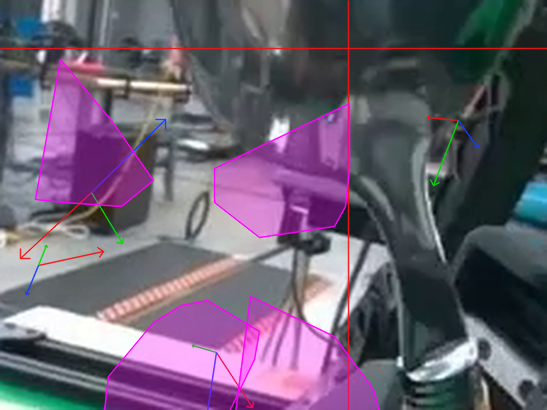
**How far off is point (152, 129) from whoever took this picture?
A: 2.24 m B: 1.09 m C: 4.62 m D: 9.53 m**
C

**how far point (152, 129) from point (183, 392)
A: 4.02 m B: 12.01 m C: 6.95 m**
A

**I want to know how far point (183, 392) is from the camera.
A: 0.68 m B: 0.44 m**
A

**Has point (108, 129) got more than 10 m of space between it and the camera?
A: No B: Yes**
A

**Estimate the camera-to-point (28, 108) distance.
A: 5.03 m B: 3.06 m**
A

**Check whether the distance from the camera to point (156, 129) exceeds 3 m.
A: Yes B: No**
A

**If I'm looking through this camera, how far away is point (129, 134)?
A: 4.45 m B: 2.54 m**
A

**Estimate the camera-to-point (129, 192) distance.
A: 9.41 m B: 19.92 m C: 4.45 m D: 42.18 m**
C

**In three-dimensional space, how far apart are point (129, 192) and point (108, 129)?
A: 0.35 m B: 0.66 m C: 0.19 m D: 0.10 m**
A

